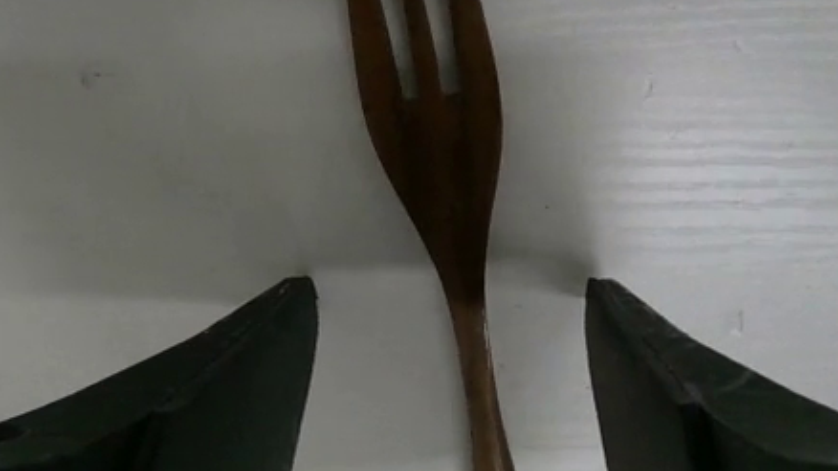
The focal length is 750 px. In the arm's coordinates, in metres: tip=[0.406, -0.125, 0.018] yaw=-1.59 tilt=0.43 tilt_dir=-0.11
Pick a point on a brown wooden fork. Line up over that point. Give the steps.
Brown wooden fork: pixel (441, 154)
Where the gripper would land: (445, 293)
Gap right in the image ≈ 0.000 m
Gap up in the image ≈ 0.031 m
Image right, in the arm's axes = (cos(yaw), sin(yaw)) = (cos(-1.59), sin(-1.59)) = (-0.019, -1.000)
Image up, in the arm's axes = (-sin(yaw), cos(yaw)) = (1.000, -0.019)
Move = gap right · image right + gap up · image up = 0.000 · (-0.019, -1.000) + 0.031 · (1.000, -0.019) = (0.031, -0.001) m
New position = tip + move = (0.406, -0.125) + (0.031, -0.001) = (0.437, -0.126) m
Distance to move = √(0.031² + (-0.001)²) = 0.031 m
Lined up already (within 0.02 m)? 0.031 ≥ 0.02, so no
